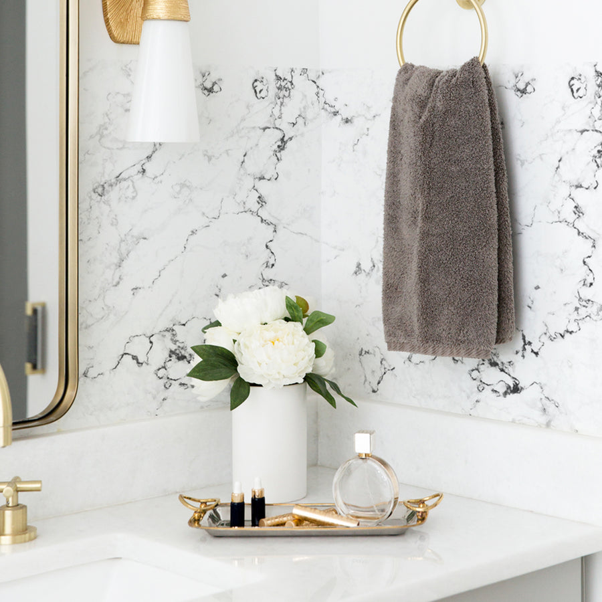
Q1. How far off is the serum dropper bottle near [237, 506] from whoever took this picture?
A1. From the lens, the serum dropper bottle near [237, 506] is about 5.4 ft away.

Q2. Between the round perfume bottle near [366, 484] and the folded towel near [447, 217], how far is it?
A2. As the crow flies, the folded towel near [447, 217] to the round perfume bottle near [366, 484] is 1.1 ft.

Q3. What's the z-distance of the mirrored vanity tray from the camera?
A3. The range from the camera to the mirrored vanity tray is 5.4 ft.

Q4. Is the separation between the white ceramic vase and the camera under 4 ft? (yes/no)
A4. no

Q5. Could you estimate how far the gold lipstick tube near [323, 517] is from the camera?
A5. Along the camera's viewing axis, the gold lipstick tube near [323, 517] is 5.4 ft out.

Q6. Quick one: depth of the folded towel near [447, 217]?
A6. Measured from the camera, the folded towel near [447, 217] is 5.6 ft away.

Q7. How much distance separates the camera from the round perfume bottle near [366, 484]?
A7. The round perfume bottle near [366, 484] appears at a camera distance of 5.4 ft.

